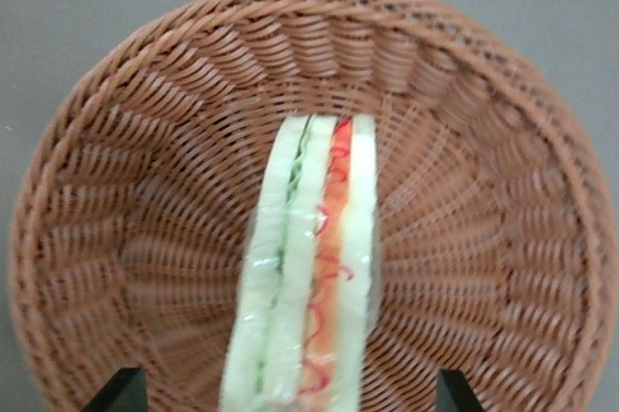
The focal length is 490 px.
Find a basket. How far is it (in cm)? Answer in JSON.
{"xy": [492, 189], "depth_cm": 27.0}
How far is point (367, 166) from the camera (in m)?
0.22
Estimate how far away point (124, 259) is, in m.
0.28
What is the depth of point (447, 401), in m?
0.13
